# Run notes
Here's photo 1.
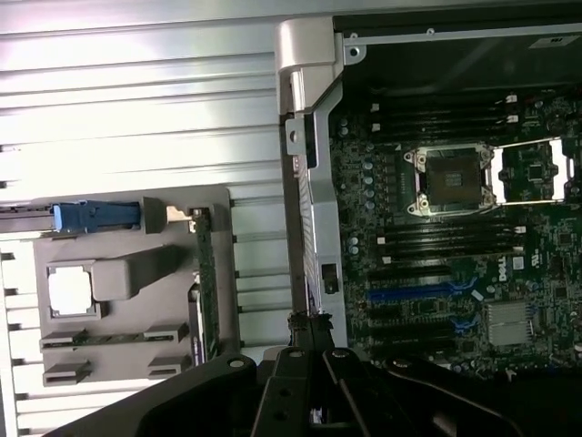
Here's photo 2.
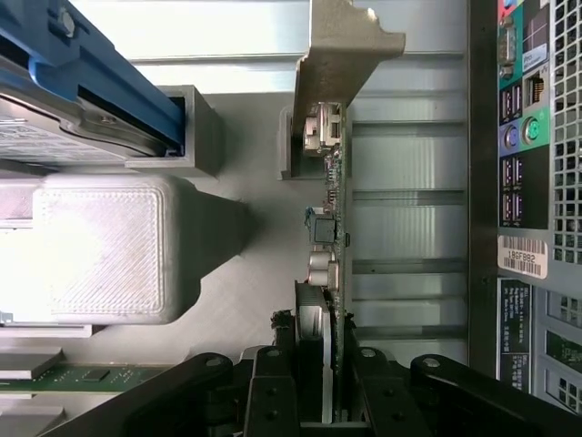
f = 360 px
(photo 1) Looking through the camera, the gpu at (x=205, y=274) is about 330 mm away.
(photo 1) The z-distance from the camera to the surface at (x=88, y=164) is 397 mm.
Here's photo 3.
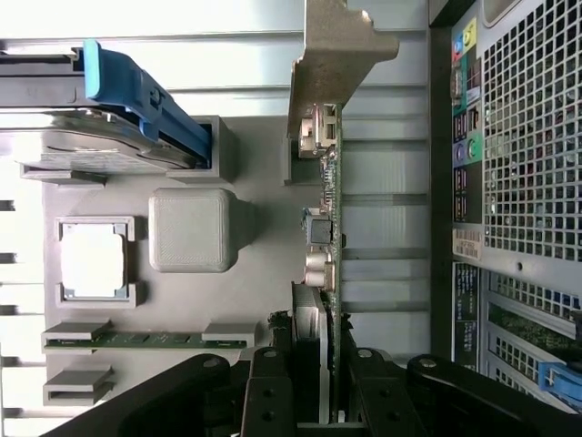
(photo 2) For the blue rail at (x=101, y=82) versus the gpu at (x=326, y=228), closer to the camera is the blue rail.
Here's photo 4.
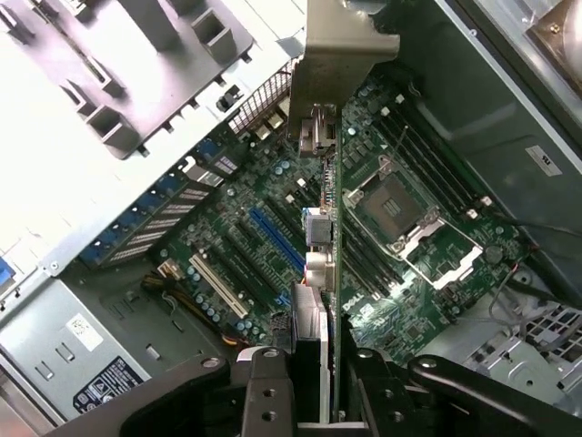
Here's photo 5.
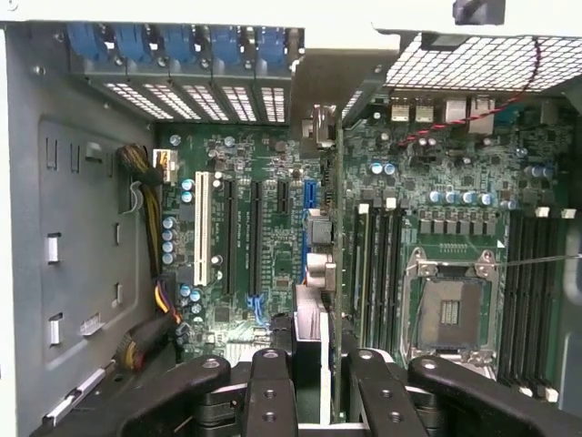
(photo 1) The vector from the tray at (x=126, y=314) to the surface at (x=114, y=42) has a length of 301 mm.
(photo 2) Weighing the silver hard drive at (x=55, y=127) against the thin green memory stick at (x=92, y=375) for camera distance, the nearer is the silver hard drive.
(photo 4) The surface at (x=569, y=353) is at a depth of 339 mm.
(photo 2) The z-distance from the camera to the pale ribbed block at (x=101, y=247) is 64 mm.
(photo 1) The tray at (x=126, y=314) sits 394 mm from the camera.
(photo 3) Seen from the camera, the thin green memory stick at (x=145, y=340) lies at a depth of 247 mm.
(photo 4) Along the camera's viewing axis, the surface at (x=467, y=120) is 331 mm out.
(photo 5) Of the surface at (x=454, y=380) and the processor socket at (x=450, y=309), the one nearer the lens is the surface at (x=454, y=380).
